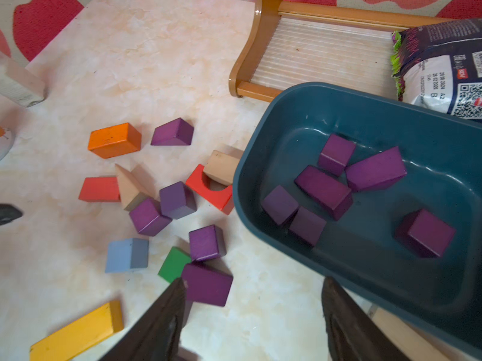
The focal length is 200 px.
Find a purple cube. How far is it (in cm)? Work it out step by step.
Pixel: (423, 233)
Edge pixels: (412, 251), (435, 217)
Span in the image = sqrt((435 - 412)^2 + (251 - 217)^2) = 41 px
True span: about 3.6 cm
Depth = focal length * true span / span in the image = 200 * 3.6 / 41 = 17.6 cm
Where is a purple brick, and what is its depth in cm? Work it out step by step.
Pixel: (327, 191)
Edge pixels: (315, 200), (335, 179)
Span in the image = sqrt((335 - 315)^2 + (200 - 179)^2) = 29 px
True span: about 3.0 cm
Depth = focal length * true span / span in the image = 200 * 3.0 / 29 = 20.7 cm
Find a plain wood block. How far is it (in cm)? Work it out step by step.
Pixel: (223, 163)
Edge pixels: (216, 181), (226, 154)
Span in the image = sqrt((226 - 216)^2 + (181 - 154)^2) = 29 px
True span: about 3.2 cm
Depth = focal length * true span / span in the image = 200 * 3.2 / 29 = 22.1 cm
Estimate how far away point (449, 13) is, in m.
0.295
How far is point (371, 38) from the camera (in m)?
0.312
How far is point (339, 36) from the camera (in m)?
0.323
